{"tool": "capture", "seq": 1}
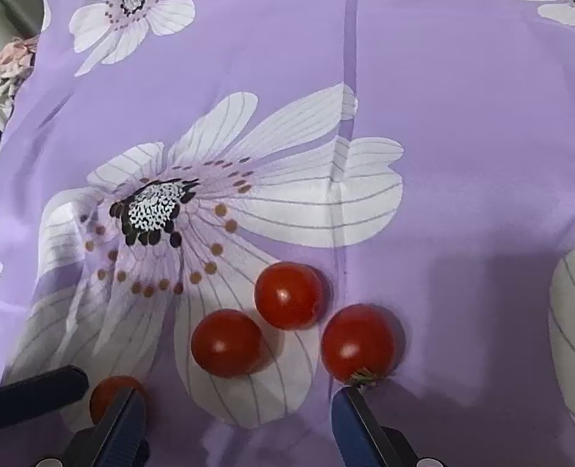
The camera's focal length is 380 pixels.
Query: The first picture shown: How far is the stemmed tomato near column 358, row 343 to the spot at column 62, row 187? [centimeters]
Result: 27.2 cm
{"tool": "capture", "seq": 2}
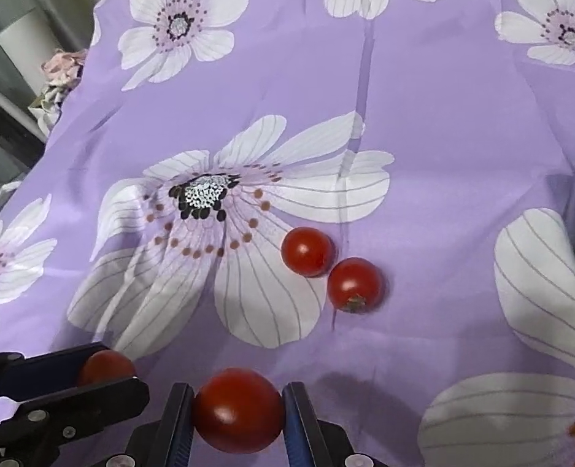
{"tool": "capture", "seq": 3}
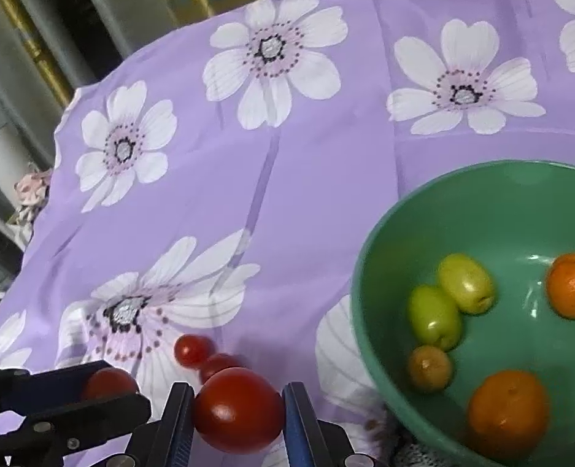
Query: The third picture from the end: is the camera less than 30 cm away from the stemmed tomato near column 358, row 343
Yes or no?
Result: yes
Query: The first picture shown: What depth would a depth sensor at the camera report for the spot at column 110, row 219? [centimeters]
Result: 19.4 cm
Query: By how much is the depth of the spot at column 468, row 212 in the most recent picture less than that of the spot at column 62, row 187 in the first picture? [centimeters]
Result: 3.7 cm
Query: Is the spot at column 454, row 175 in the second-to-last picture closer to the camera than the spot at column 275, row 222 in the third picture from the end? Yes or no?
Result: no
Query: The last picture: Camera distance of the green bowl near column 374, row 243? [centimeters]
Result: 20.8 cm
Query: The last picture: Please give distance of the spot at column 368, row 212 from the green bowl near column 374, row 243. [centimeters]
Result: 13.6 cm
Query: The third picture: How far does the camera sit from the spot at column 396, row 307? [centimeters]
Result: 22.1 cm
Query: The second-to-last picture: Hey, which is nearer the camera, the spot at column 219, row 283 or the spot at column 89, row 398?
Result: the spot at column 89, row 398
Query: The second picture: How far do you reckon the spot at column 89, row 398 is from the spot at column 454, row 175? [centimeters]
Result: 21.5 cm
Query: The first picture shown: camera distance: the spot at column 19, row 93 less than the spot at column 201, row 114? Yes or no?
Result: no
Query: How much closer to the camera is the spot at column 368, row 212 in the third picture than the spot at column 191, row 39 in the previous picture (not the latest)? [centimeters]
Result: 20.4 cm
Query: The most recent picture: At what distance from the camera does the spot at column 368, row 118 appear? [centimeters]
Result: 51.9 cm
